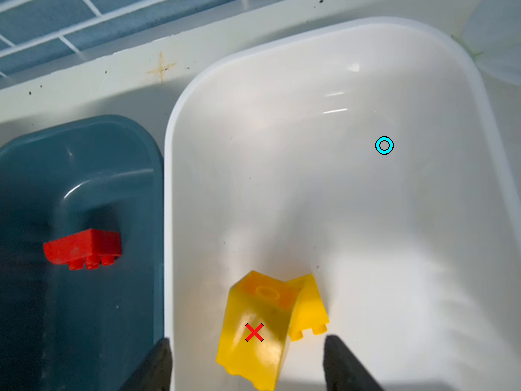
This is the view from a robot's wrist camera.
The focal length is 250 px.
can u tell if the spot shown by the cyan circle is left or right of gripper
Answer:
right
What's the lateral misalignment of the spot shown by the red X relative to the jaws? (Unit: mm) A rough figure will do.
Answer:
right by 6
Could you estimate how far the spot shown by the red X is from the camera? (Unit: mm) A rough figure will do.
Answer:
129
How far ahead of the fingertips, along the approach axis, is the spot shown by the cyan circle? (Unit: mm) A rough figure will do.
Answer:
118
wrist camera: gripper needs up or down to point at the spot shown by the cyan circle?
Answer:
up
